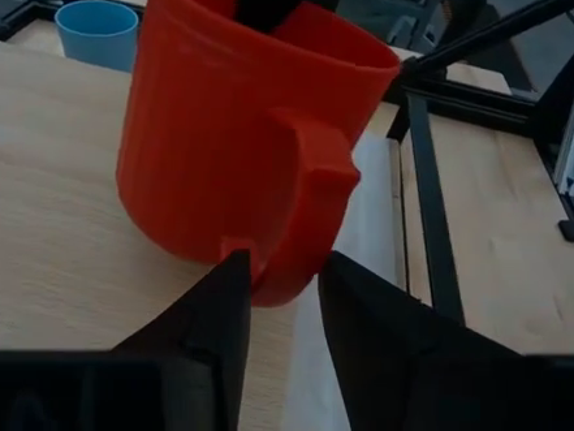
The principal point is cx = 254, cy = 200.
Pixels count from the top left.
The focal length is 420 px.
With x right, y down, z forward as the camera axes, give the position of the handle relative to the gripper's fingertips in cm.
[0.6, -2.5, -1.5]
Along the camera's axes (x right, y down, z forward), how many cm is the light-blue cup from the gripper's fingertips in x, in y, and in z? Make each value positive if it lies on that axis's positive side of the fingertips.
[-17.4, -20.5, 32.8]
Report the 3D vector pointing from the gripper's fingertips to the mug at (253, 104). Axes: x right, y down, z forward. Units: cm.
[-1.0, -4.5, 0.5]
